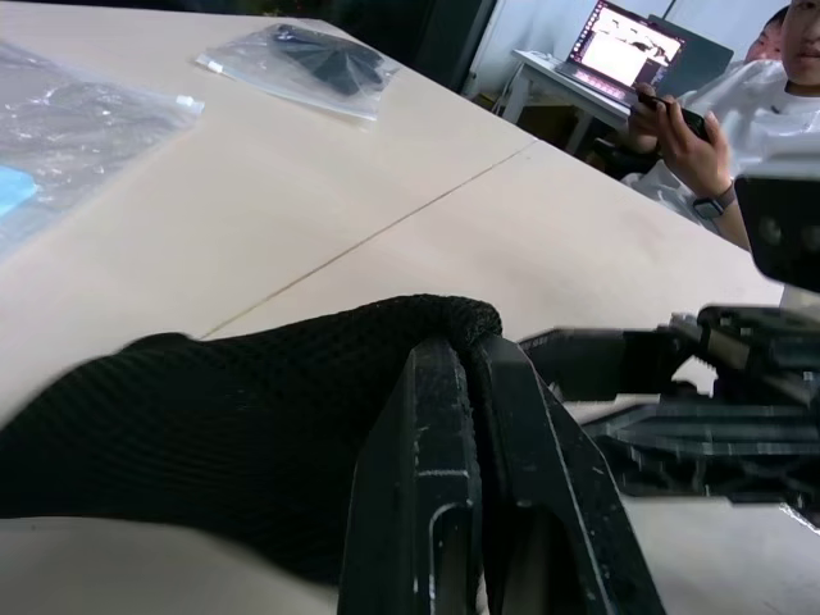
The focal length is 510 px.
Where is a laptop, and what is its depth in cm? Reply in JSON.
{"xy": [622, 50], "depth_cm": 145.9}
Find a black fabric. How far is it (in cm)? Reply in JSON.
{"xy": [283, 404], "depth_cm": 10.5}
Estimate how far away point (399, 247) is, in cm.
34.4
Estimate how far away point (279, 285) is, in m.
0.273
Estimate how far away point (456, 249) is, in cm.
37.1
